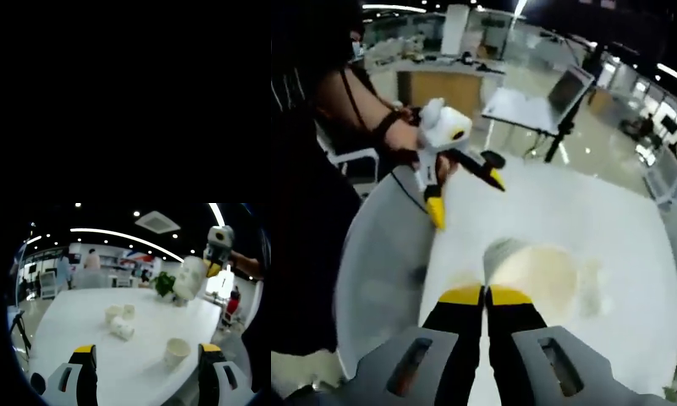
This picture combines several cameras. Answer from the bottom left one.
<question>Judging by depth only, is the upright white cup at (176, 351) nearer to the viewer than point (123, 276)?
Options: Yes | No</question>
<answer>Yes</answer>
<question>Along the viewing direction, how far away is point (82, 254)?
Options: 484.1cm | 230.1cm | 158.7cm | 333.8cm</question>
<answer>333.8cm</answer>
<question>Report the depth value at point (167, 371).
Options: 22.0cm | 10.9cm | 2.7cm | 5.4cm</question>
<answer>22.0cm</answer>
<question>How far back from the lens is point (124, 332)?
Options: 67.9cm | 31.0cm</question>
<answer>31.0cm</answer>
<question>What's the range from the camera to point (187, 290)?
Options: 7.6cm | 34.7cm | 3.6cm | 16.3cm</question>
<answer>16.3cm</answer>
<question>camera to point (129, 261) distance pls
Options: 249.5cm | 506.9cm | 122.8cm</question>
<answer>506.9cm</answer>
